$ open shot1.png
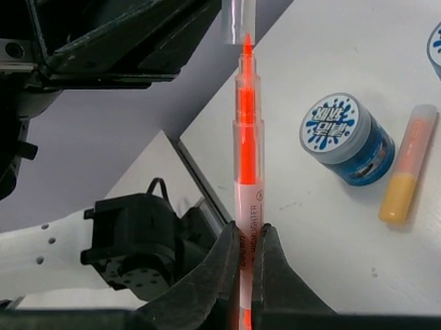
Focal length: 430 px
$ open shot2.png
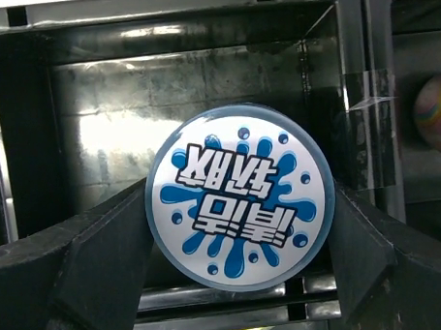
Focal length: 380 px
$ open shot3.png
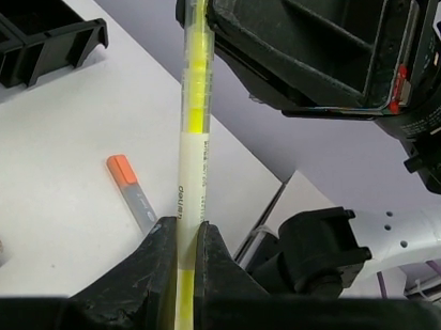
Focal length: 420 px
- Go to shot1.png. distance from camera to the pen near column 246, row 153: 132 millimetres
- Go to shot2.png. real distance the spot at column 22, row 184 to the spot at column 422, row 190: 212 millimetres
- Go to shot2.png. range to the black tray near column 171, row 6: 134 millimetres
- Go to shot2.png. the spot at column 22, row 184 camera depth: 184 millimetres
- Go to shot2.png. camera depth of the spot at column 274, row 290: 146 millimetres
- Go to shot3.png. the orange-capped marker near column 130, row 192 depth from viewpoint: 480 millimetres
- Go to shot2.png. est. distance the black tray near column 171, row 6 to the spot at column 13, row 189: 108 millimetres
